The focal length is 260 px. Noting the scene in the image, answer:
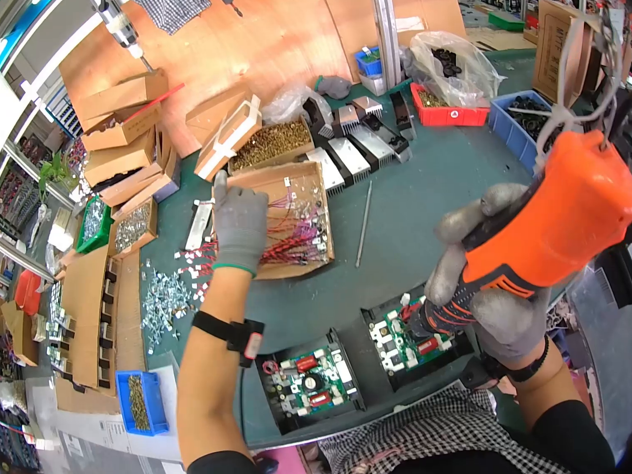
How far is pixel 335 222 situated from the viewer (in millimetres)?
508

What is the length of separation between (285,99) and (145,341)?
68.1 cm

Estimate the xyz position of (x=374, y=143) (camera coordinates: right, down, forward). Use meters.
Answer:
(0.132, -0.207, 0.536)

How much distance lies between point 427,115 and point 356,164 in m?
0.23

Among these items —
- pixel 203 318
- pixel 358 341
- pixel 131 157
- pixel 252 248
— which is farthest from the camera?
pixel 131 157

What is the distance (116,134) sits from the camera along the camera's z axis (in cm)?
45.6

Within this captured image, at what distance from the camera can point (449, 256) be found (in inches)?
5.91

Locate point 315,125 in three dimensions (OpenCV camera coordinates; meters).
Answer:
(0.000, -0.252, 0.549)

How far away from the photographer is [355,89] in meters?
0.72

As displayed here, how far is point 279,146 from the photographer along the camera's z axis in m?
0.59

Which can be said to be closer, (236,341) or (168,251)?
(236,341)

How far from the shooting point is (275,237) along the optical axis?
48.6 cm

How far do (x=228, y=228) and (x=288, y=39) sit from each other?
26.32 inches

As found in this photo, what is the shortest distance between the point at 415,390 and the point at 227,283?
324 millimetres

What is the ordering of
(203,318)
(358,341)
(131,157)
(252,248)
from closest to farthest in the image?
1. (203,318)
2. (252,248)
3. (358,341)
4. (131,157)

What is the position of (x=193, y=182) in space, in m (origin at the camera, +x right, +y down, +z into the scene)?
(-0.355, -0.155, 0.674)

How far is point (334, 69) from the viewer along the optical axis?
2.256ft

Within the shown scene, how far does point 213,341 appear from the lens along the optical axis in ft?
0.84

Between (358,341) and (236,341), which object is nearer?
(236,341)

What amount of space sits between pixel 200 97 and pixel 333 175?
21.06 inches

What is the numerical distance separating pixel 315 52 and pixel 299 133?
1.033ft

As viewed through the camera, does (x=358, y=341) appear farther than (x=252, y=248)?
Yes

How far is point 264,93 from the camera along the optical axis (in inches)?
28.42
